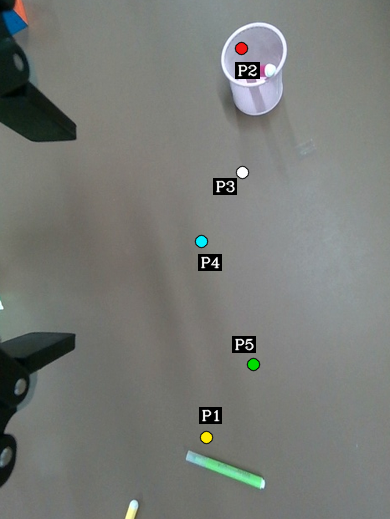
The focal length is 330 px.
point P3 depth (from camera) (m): 0.546
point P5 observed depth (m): 0.532
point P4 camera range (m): 0.559
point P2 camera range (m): 0.480
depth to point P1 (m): 0.546
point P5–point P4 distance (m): 0.222
